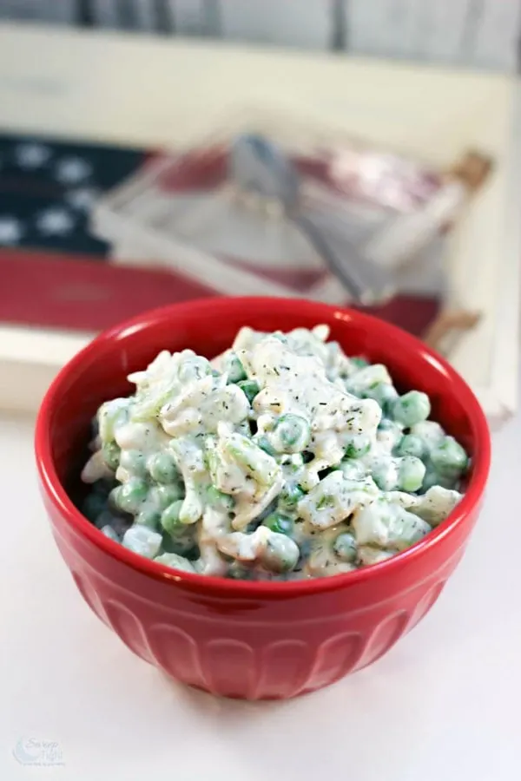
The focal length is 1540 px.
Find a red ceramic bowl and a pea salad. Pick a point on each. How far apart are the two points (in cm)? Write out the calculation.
Red ceramic bowl: pixel (244, 610), depth ≈ 39.4 cm
Pea salad: pixel (268, 461), depth ≈ 41.0 cm
Offset in the image plane ≈ 3.8 cm
Depth offset = 41.0 - 39.4 = 1.6 cm
Total distance = √(offset in the image plane² + depth offset²) = √(3.8² + 1.6²) = 4.1 cm
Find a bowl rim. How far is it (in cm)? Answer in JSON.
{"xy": [229, 584], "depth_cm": 39.2}
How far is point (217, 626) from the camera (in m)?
0.401
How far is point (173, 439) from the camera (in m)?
0.426
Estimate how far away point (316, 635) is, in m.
0.403
